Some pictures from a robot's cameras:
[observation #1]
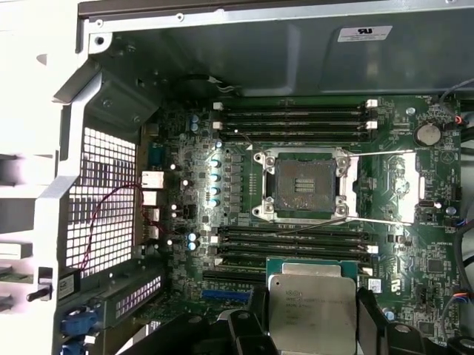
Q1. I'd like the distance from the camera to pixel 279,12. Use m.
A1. 0.132

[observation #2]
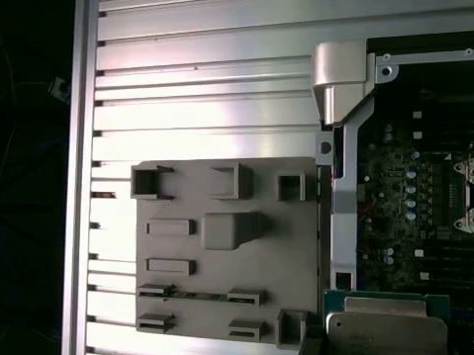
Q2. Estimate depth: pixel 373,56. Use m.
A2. 0.234

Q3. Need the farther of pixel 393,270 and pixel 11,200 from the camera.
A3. pixel 11,200

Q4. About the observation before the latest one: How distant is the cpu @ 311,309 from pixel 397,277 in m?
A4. 0.127

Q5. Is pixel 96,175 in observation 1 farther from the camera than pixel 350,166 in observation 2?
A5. No

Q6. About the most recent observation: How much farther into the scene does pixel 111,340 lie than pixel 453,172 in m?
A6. 0.067

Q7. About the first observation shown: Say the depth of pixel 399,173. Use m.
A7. 0.227

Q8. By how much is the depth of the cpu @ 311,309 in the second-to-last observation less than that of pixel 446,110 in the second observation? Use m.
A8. 0.183

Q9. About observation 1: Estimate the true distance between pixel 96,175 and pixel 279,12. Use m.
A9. 0.139

